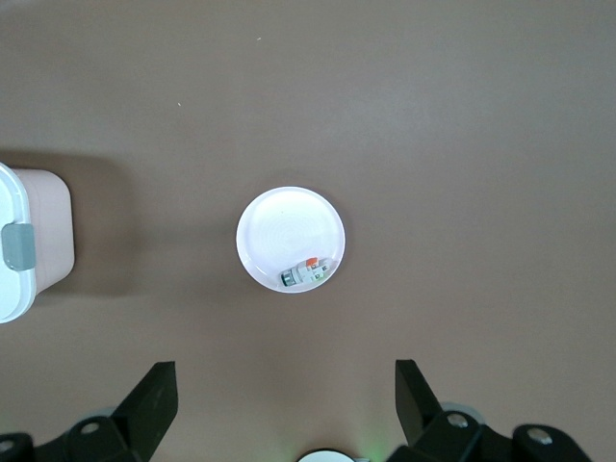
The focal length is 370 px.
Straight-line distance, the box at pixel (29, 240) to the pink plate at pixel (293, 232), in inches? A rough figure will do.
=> 15
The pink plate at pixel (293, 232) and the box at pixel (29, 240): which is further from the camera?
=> pink plate
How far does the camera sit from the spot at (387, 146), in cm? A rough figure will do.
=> 62
